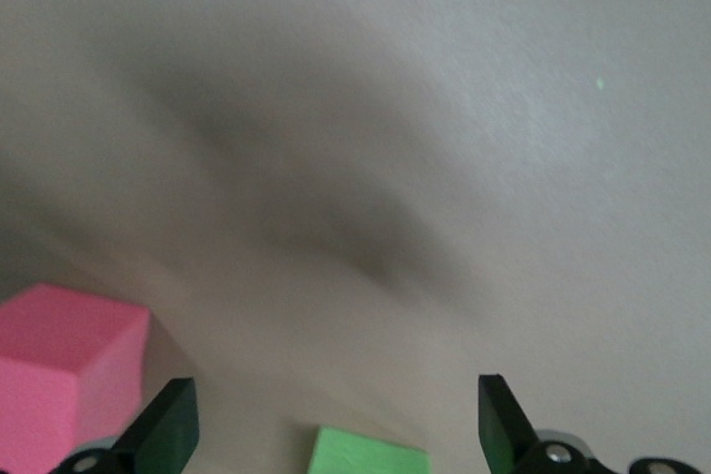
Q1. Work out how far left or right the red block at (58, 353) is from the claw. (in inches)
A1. 4.7in left.

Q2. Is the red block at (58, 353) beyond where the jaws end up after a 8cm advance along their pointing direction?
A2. No.

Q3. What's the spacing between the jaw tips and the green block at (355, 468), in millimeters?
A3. About 95mm from the green block at (355, 468).

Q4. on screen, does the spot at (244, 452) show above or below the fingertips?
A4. In the shot, the spot at (244, 452) is below the fingertips.

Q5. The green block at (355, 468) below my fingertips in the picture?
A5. Yes.

